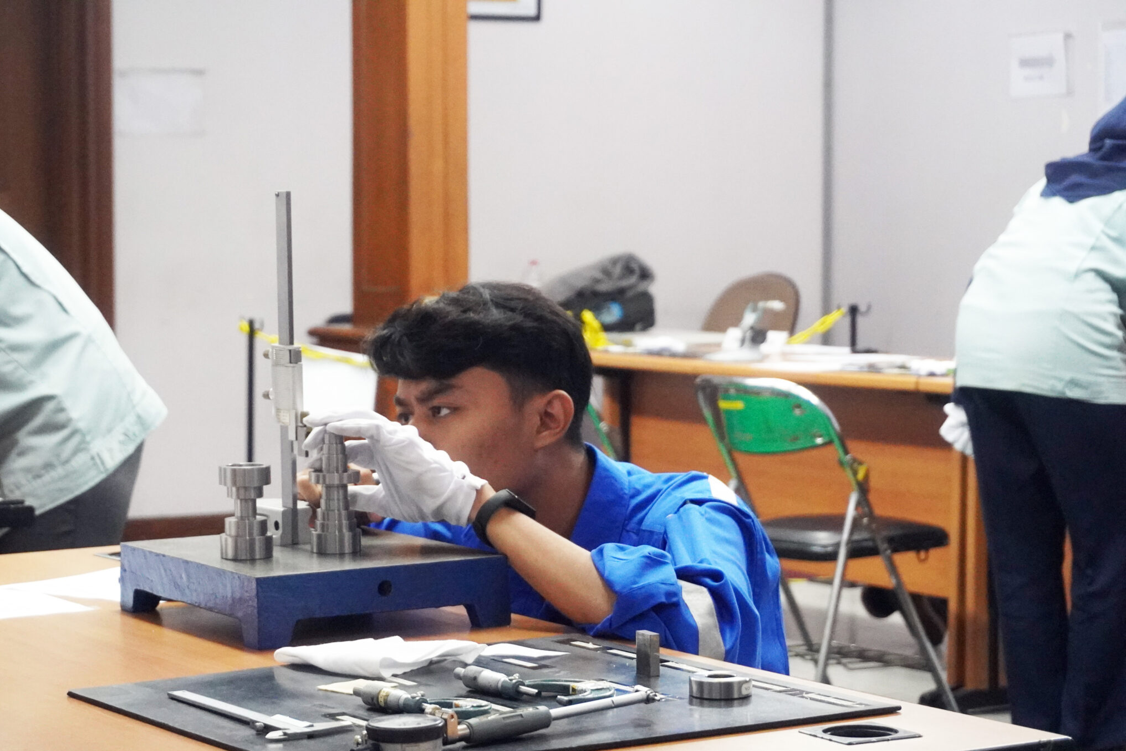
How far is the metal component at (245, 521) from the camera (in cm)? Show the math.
Endpoints: (245, 462), (246, 560)
True size ≈ 9.1 cm
Apparent size = √((246 − 245)² + (560 − 462)²) = 98 px
Focal length ≈ 2950 px
Depth = focal length × true size ÷ apparent size = 2950 × 9.1 ÷ 98 = 273.9 cm
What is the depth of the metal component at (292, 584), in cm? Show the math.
Endpoints: (119, 596), (509, 586)
True size ≈ 37.2 cm
Apparent size = √((509 − 119)² + (596 − 586)²) = 390 px
Depth = focal length × true size ÷ apparent size = 2950 × 37.2 ÷ 390 = 281.4 cm
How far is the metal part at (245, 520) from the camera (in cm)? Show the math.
Endpoints: (246, 462), (248, 560)
True size ≈ 9.1 cm
Apparent size = √((248 − 246)² + (560 − 462)²) = 98 px
Depth = focal length × true size ÷ apparent size = 2950 × 9.1 ÷ 98 = 273.9 cm
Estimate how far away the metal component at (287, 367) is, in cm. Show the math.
Endpoints: (278, 192), (294, 544)
True size ≈ 33.8 cm
Apparent size = √((294 − 278)² + (544 − 192)²) = 352 px
Depth = focal length × true size ÷ apparent size = 2950 × 33.8 ÷ 352 = 283.3 cm
